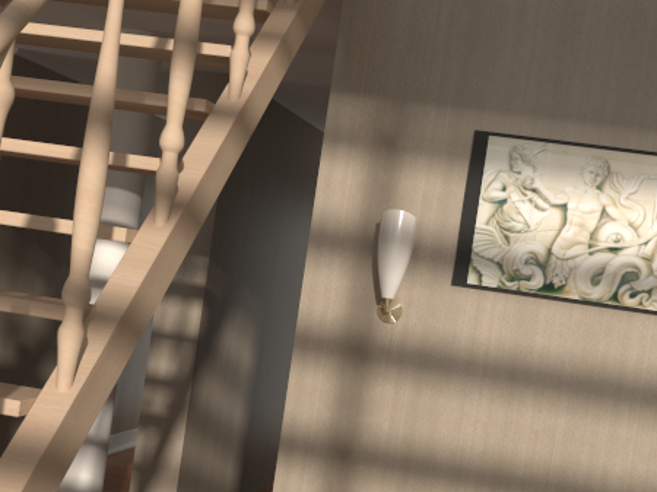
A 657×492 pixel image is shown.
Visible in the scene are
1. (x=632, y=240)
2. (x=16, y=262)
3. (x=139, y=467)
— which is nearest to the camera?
(x=632, y=240)

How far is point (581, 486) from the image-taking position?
13.0 ft

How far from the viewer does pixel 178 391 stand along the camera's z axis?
660 cm

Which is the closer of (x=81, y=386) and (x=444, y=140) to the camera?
(x=81, y=386)

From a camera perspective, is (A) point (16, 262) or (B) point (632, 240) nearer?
(B) point (632, 240)

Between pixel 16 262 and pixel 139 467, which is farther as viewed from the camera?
pixel 16 262

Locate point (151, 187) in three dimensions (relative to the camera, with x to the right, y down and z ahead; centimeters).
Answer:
(-125, -41, 916)

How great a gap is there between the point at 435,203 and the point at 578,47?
2.13 ft

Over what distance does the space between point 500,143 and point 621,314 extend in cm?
65

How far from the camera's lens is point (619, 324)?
13.1ft

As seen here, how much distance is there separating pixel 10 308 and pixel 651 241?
2134 mm

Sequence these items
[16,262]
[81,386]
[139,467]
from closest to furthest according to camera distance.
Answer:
1. [81,386]
2. [139,467]
3. [16,262]

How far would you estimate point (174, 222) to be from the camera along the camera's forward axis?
2.84m

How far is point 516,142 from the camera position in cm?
405

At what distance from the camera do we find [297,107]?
300 inches

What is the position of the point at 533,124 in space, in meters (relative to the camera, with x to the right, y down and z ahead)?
(0.64, -0.38, 4.06)

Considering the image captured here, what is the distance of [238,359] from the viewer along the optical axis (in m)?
7.44

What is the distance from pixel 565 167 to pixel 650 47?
0.44 meters

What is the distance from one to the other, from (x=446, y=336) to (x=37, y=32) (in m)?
1.54

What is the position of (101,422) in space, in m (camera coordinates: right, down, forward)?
(-1.00, 0.78, 5.67)

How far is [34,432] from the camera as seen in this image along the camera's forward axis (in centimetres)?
233

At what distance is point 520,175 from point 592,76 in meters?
0.37

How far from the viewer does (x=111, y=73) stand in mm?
2426
